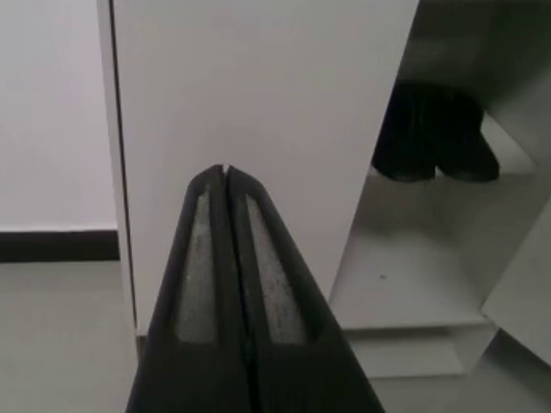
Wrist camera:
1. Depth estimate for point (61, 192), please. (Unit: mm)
About 754 millimetres from the camera.
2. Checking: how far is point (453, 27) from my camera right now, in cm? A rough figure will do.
Its depth is about 72 centimetres.
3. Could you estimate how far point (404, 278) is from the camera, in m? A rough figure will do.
Maybe 0.75 metres.
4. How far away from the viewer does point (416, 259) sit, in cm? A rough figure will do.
Roughly 78 centimetres from the viewpoint.
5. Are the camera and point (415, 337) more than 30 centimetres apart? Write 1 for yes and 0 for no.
1
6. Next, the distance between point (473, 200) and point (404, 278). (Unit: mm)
Estimated: 139 millimetres.
